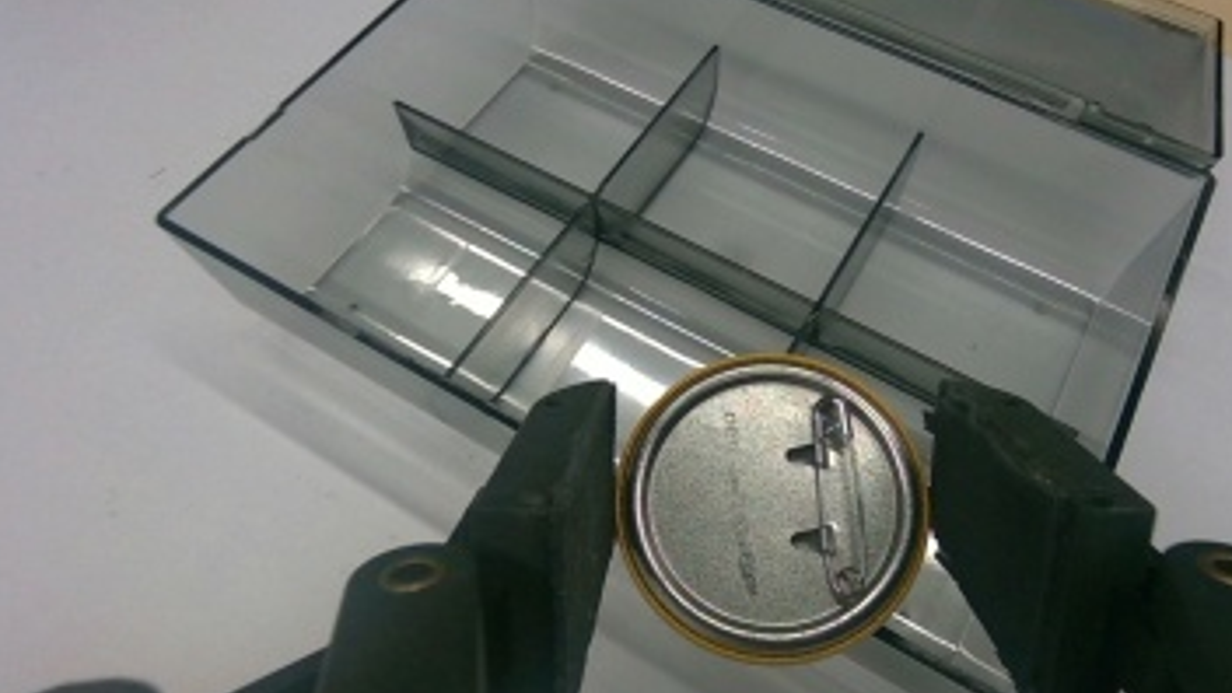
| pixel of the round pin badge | <771, 509> |
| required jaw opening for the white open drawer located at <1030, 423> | No white open drawer visible. |
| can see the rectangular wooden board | Nope. |
